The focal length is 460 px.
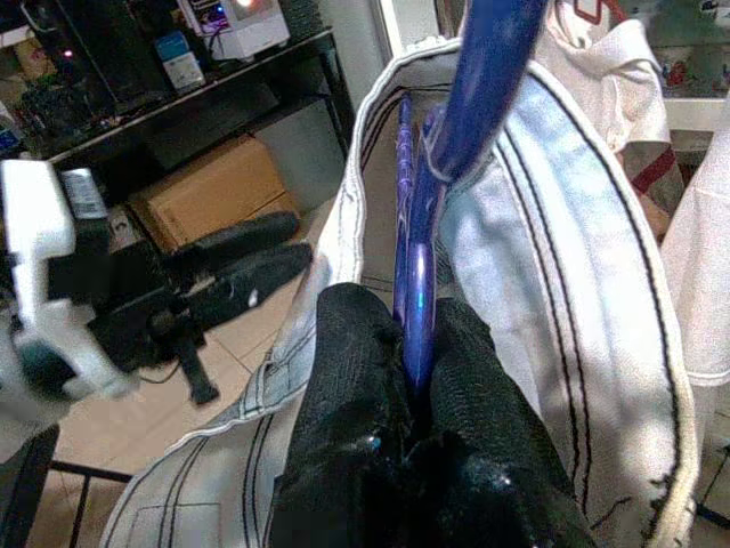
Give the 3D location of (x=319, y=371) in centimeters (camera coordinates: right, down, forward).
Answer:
(-0.6, 1.5, 6.9)

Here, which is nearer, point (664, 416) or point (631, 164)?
point (664, 416)

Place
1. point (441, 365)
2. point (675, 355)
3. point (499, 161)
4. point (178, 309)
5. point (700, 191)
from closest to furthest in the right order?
point (441, 365), point (675, 355), point (499, 161), point (178, 309), point (700, 191)

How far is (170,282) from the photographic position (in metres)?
0.225

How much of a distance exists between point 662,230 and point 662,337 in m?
0.418

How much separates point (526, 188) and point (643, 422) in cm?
6.6

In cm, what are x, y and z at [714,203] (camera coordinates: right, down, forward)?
(29.9, -5.8, 39.2)

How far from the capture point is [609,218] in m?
0.114

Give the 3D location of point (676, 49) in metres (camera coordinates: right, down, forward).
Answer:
(0.590, -0.418, 0.869)

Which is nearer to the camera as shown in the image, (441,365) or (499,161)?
(441,365)

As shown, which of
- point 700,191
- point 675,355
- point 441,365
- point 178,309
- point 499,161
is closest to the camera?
point 441,365

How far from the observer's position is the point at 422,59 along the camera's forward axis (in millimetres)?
131

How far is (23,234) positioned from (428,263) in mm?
157

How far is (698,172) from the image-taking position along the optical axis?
0.420 metres

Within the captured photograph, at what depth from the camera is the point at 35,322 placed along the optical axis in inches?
6.98

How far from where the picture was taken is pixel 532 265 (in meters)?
0.136

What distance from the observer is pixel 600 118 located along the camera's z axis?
0.499m

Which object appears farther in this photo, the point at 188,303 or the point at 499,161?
the point at 188,303

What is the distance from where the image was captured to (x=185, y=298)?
8.99 inches

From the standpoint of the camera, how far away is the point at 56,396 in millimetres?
217

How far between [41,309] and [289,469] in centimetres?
16.1
